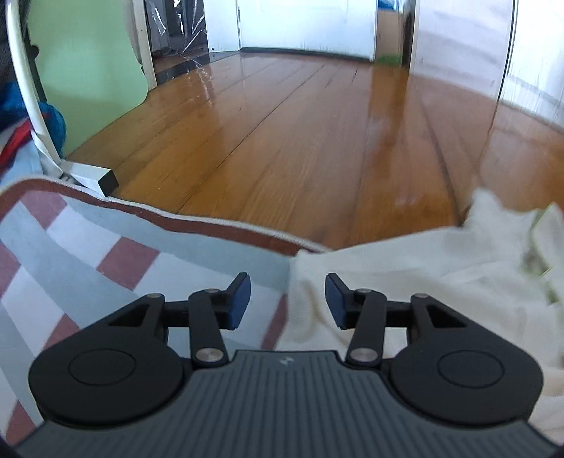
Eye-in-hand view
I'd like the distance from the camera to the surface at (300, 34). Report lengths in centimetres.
102.9 cm
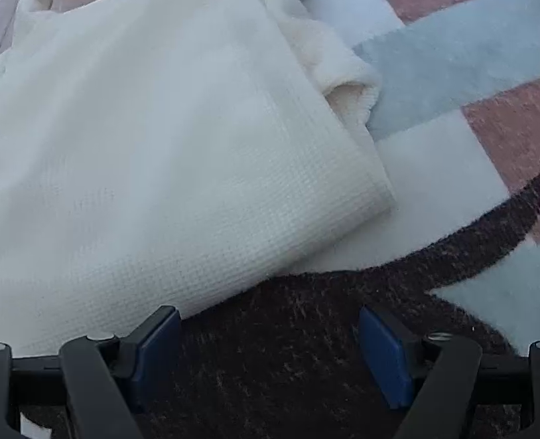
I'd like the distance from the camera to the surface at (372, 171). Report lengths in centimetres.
18.5 cm
